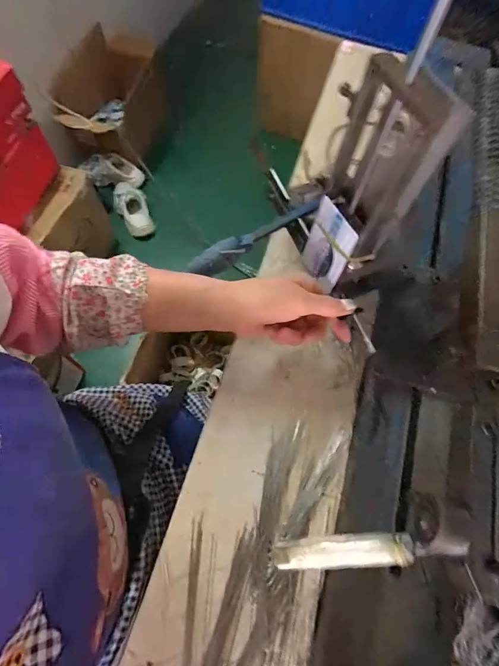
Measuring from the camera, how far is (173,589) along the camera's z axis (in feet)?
1.09

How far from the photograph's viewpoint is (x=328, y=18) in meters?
1.07

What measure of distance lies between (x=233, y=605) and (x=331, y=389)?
0.23 m

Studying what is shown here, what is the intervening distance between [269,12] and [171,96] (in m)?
0.45

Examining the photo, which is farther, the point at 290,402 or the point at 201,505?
the point at 290,402

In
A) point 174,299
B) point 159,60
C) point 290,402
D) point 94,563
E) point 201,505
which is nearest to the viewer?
point 94,563

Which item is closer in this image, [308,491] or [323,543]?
[323,543]

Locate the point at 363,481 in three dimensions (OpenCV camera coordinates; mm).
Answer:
(120, 156, 365)

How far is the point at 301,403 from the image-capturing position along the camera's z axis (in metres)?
0.41

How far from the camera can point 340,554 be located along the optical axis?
238 millimetres

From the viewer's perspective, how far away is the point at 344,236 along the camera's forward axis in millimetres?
304

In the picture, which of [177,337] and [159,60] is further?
[159,60]

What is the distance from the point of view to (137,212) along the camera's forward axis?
4.198 ft

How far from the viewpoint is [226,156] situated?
1.41 m

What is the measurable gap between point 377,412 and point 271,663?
0.826 feet

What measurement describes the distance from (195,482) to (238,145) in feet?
4.50

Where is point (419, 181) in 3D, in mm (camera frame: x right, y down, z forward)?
(123, -110, 252)

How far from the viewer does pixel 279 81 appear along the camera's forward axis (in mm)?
1249

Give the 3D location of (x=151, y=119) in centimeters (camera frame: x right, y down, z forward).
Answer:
(-39.1, -85.2, 139.0)

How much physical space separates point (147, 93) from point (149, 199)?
1.264 ft

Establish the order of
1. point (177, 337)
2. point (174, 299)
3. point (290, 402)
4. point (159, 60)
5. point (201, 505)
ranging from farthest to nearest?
point (159, 60) > point (177, 337) > point (290, 402) > point (201, 505) > point (174, 299)

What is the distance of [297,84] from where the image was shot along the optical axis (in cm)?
123.4

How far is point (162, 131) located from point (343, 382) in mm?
1421
